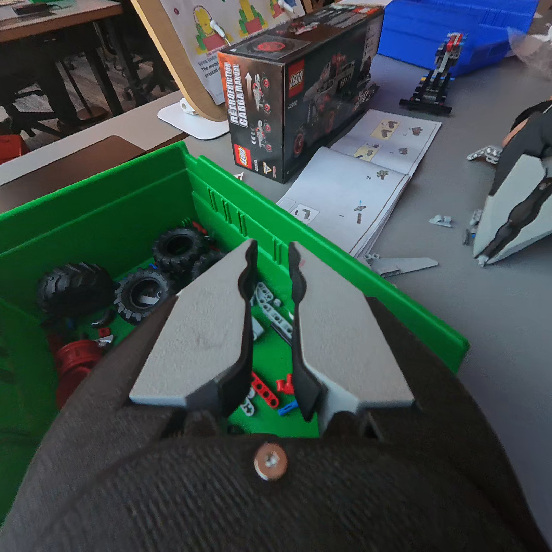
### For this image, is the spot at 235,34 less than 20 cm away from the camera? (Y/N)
N

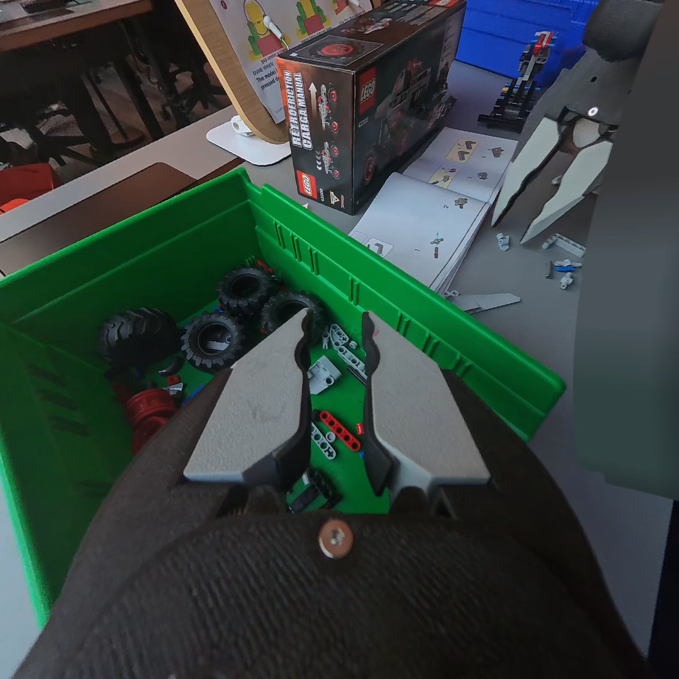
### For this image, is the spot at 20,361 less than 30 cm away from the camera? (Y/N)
Y

